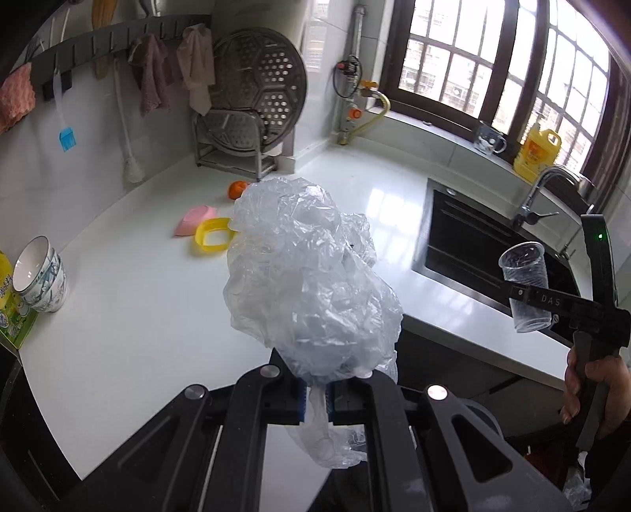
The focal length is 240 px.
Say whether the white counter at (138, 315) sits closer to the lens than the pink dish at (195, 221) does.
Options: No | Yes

Yes

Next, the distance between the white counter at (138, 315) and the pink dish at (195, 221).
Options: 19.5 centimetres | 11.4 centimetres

19.5 centimetres

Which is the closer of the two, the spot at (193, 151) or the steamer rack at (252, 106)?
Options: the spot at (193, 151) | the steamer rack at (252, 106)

the steamer rack at (252, 106)

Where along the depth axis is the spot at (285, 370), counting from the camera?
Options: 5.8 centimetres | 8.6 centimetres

8.6 centimetres

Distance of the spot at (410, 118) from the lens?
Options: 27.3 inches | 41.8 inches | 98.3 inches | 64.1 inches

27.3 inches

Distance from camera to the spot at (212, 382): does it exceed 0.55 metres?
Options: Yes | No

No

